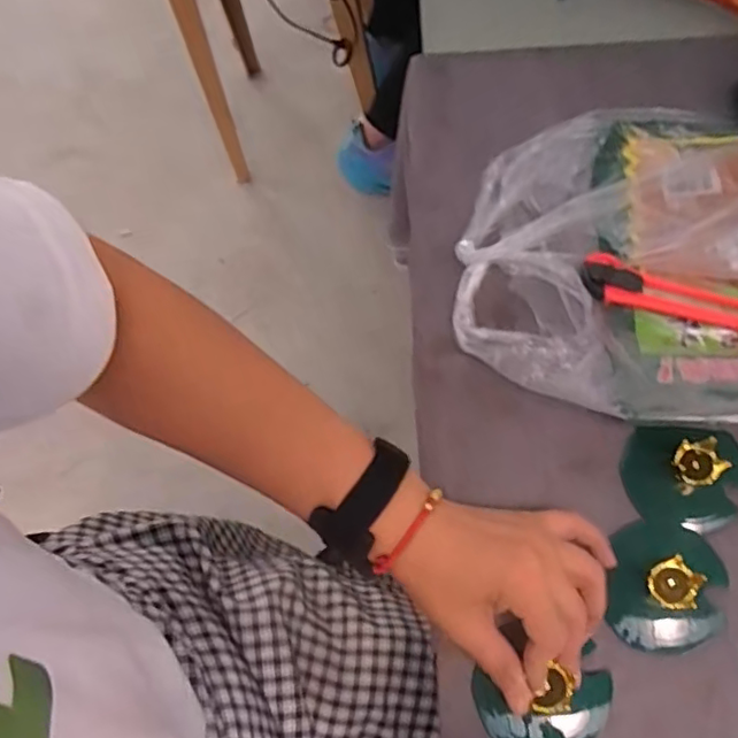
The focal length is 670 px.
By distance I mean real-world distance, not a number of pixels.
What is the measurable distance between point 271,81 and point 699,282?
50.05 inches

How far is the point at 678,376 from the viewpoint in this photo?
0.421 metres

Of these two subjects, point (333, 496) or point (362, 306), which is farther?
point (362, 306)

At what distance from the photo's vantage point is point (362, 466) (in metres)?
0.354

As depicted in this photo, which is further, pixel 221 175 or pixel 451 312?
pixel 221 175

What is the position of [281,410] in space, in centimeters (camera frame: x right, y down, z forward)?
(-4.3, 2.2, 34.5)

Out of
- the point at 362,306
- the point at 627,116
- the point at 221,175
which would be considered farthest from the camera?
the point at 221,175

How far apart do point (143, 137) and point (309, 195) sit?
0.440m

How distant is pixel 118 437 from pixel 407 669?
891 mm

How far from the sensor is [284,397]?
1.138 ft

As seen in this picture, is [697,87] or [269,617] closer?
[269,617]

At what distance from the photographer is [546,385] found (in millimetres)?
412

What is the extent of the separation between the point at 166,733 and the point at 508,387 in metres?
0.282

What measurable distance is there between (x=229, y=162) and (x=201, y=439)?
1.213m

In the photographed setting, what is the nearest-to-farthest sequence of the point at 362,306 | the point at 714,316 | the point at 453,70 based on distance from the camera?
the point at 714,316 < the point at 453,70 < the point at 362,306

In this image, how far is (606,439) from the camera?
0.422 m

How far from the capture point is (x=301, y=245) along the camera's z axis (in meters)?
1.375

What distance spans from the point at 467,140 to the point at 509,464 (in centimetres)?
25.1

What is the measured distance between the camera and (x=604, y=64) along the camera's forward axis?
55.8 cm

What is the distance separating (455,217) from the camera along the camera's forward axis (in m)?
0.499

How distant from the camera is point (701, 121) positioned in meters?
0.497

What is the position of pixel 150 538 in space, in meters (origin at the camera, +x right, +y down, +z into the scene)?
(-0.162, 0.128, 0.513)

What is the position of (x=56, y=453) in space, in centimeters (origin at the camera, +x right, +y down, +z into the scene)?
(-54.2, 15.3, 123.2)
